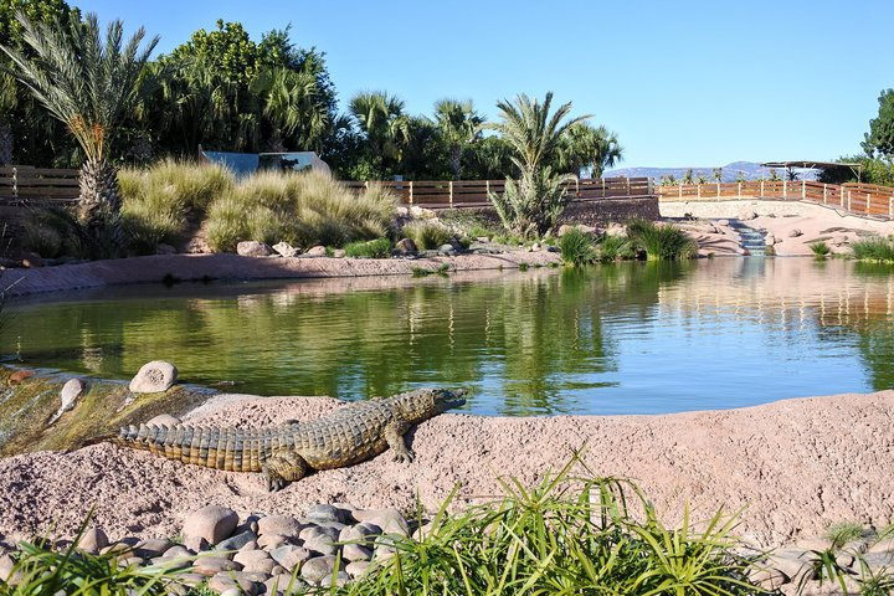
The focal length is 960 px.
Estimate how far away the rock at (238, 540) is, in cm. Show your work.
Edge pixels: (216, 550), (253, 532)
Actual size ≈ 21.0 cm
Size in the image = √((253 − 216)² + (550 − 532)²) = 41 px
Depth = focal length × actual size ÷ size in the image = 960 × 21.0 ÷ 41 = 491.7 cm
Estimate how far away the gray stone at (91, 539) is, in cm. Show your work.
Edge pixels: (78, 542), (109, 542)
Actual size ≈ 15.5 cm
Size in the image = 109 − 78 = 31 px
Depth = focal length × actual size ÷ size in the image = 960 × 15.5 ÷ 31 = 480.0 cm
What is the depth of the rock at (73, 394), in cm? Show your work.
Edge pixels: (81, 378), (57, 413)
Actual size ≈ 35.9 cm
Size in the image = √((81 − 57)² + (413 − 378)²) = 42 px
Depth = focal length × actual size ÷ size in the image = 960 × 35.9 ÷ 42 = 820.6 cm
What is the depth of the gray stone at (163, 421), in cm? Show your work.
Edge pixels: (149, 420), (180, 422)
Actual size ≈ 23.0 cm
Size in the image = √((180 − 149)² + (422 − 420)²) = 31 px
Depth = focal length × actual size ÷ size in the image = 960 × 23.0 ÷ 31 = 712.3 cm
